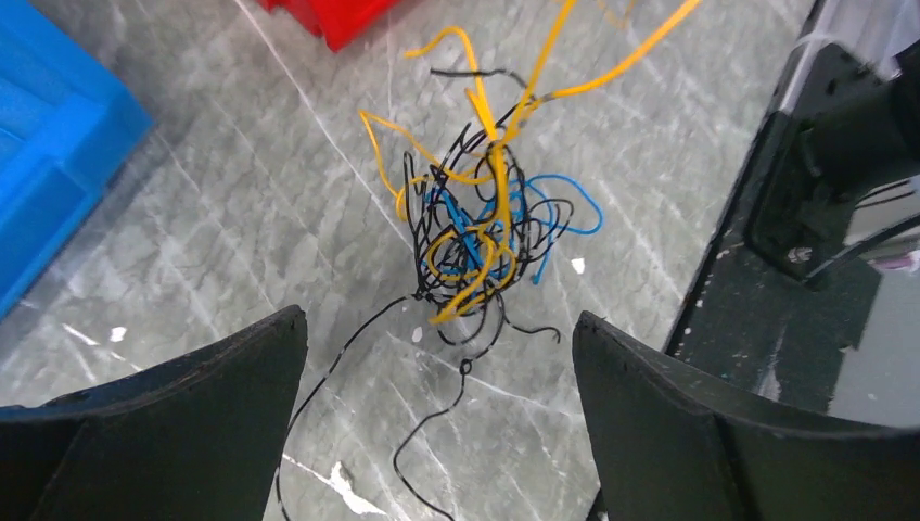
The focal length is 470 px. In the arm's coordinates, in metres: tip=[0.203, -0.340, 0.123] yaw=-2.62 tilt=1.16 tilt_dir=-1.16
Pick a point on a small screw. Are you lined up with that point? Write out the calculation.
Small screw: pixel (800, 254)
Going straight down, the gripper lands at: (397, 345)
Gap right in the picture ≈ 0.266 m
Gap up in the picture ≈ 0.068 m
Picture right, in the arm's axes = (cos(yaw), sin(yaw)) = (cos(-2.62), sin(-2.62)) = (-0.867, -0.498)
Picture up, in the arm's axes = (-sin(yaw), cos(yaw)) = (0.498, -0.867)
Move = gap right · picture right + gap up · picture up = 0.266 · (-0.867, -0.498) + 0.068 · (0.498, -0.867) = (-0.197, -0.191) m
Target = tip + move = (0.203, -0.340) + (-0.197, -0.191) = (0.006, -0.531) m
Length of the move = √((-0.197)² + (-0.191)²) = 0.274 m
Lined up (within 0.02 m)? 0.274 ≥ 0.02, so no
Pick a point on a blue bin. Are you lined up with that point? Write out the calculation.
Blue bin: pixel (75, 122)
Going straight down, the gripper lands at: (397, 345)
Gap right in the picture ≈ -0.138 m
Gap up in the picture ≈ 0.076 m
Picture right, in the arm's axes = (cos(yaw), sin(yaw)) = (cos(-2.62), sin(-2.62)) = (-0.867, -0.498)
Picture up, in the arm's axes = (-sin(yaw), cos(yaw)) = (0.498, -0.867)
Move = gap right · picture right + gap up · picture up = -0.138 · (-0.867, -0.498) + 0.076 · (0.498, -0.867) = (0.157, 0.003) m
Target = tip + move = (0.203, -0.340) + (0.157, 0.003) = (0.360, -0.337) m
Length of the move = √(0.157² + 0.003²) = 0.157 m
Lined up (within 0.02 m)? 0.157 ≥ 0.02, so no
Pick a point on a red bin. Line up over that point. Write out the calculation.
Red bin: pixel (333, 22)
Going straight down, the gripper lands at: (397, 345)
Gap right in the picture ≈ -0.046 m
Gap up in the picture ≈ 0.155 m
Picture right, in the arm's axes = (cos(yaw), sin(yaw)) = (cos(-2.62), sin(-2.62)) = (-0.867, -0.498)
Picture up, in the arm's axes = (-sin(yaw), cos(yaw)) = (0.498, -0.867)
Move = gap right · picture right + gap up · picture up = -0.046 · (-0.867, -0.498) + 0.155 · (0.498, -0.867) = (0.117, -0.111) m
Target = tip + move = (0.203, -0.340) + (0.117, -0.111) = (0.320, -0.451) m
Length of the move = √(0.117² + (-0.111)²) = 0.161 m
Lined up before the move (within 0.02 m)? 0.161 ≥ 0.02, so no
